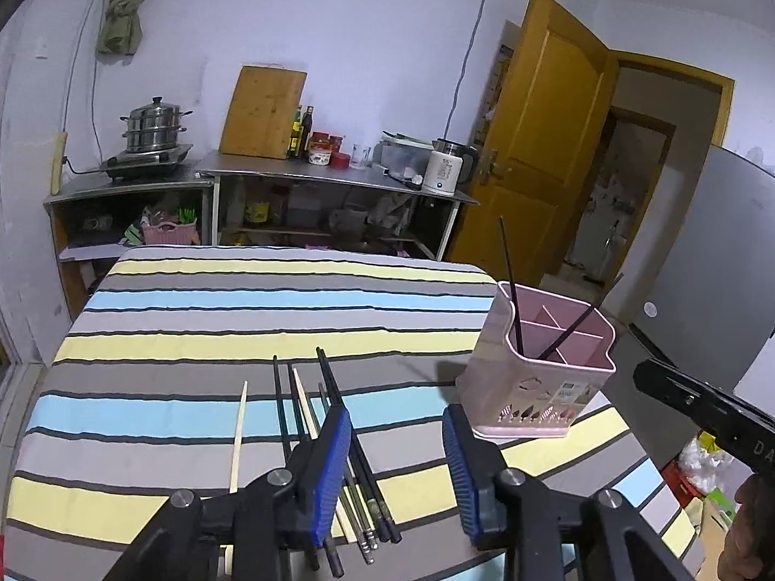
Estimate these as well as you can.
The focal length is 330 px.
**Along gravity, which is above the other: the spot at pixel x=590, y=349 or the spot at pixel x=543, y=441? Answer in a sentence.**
It's the spot at pixel x=590, y=349.

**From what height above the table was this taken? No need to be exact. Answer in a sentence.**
It's 0.26 metres up.

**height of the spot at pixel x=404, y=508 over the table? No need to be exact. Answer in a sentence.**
Its height is 0.00 metres.

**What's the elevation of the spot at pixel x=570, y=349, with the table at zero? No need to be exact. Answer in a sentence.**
It's 0.10 metres up.

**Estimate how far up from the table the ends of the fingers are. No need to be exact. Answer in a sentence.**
I'd estimate 0.16 metres.

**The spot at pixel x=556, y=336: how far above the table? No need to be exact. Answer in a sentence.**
It's 0.11 metres up.

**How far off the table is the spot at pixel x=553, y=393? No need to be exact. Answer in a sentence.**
Its height is 0.07 metres.

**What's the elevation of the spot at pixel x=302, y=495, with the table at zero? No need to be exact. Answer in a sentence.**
It's 0.18 metres up.

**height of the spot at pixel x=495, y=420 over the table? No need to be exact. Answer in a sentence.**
Its height is 0.02 metres.

